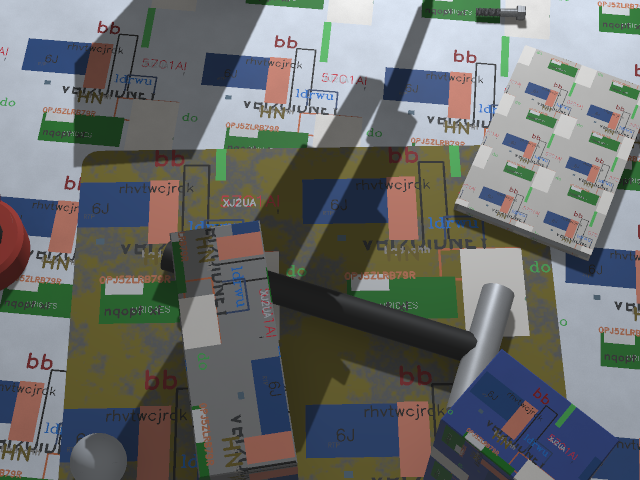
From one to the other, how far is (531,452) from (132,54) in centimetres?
55.2

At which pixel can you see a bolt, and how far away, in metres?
(503, 12), 1.138 metres

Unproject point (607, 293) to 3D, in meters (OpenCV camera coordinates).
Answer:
(0.238, 0.044, 1.026)

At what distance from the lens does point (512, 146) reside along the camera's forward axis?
3.518ft

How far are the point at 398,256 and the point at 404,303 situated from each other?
0.043 meters

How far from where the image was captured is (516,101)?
3.584ft

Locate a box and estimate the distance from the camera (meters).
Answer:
(232, 355), 0.765 meters

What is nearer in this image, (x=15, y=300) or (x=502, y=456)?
(x=502, y=456)

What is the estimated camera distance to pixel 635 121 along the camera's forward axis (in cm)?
108.4

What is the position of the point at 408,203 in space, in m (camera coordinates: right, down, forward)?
(0.076, -0.031, 1.062)

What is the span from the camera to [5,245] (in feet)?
3.296

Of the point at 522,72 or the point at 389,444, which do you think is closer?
the point at 389,444

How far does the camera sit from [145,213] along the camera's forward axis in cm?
105.7

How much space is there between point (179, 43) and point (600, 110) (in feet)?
1.259

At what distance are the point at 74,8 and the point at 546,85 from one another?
0.439 metres

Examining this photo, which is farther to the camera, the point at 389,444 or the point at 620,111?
the point at 620,111

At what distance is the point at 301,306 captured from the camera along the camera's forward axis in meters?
0.999

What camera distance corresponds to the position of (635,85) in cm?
110.0

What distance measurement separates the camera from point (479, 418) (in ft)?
2.600
